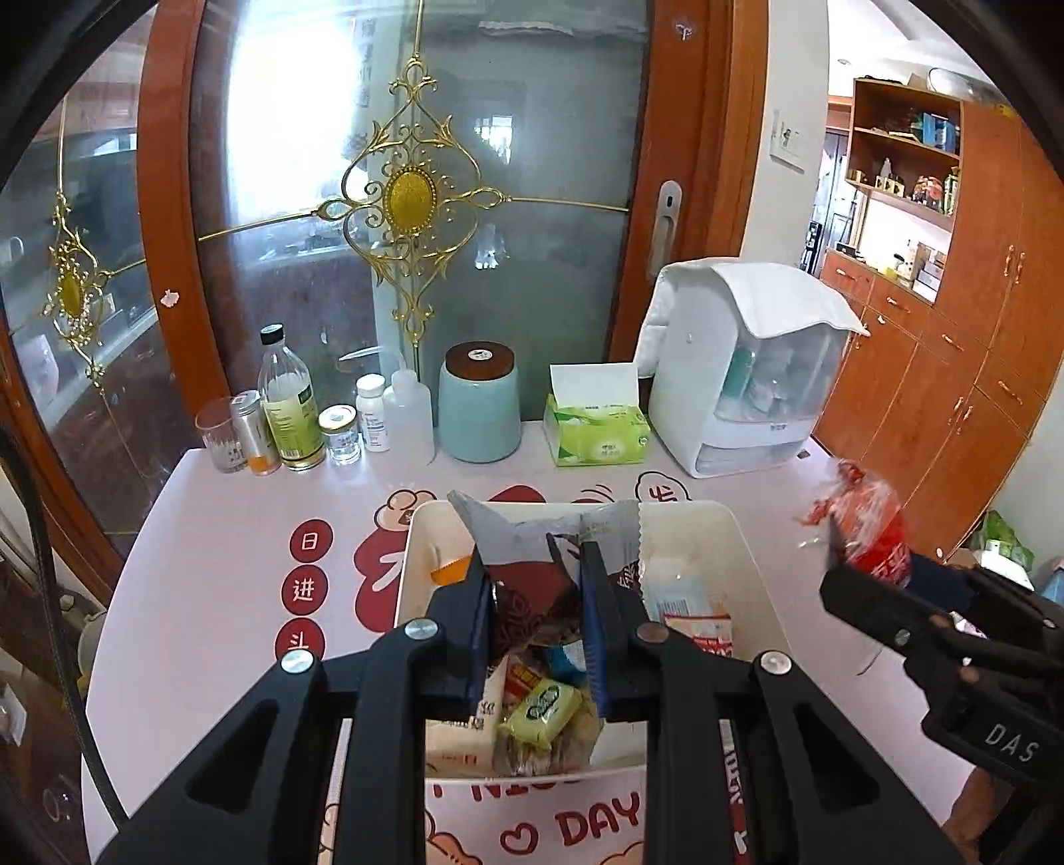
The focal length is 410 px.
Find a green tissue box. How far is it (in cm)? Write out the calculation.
Location: (596, 428)
Opposite edges: (595, 364), (597, 464)
Span in the image = √((597 − 595)² + (464 − 364)²) = 100 px
True span ≈ 13.6 cm
Distance from the camera = focal length × true span ÷ span in the image = 410 × 13.6 ÷ 100 = 55.8 cm
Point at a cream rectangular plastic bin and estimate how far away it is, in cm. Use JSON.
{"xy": [696, 539], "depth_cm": 41.0}
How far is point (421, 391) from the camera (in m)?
0.48
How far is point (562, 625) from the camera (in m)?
0.12
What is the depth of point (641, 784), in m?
0.24
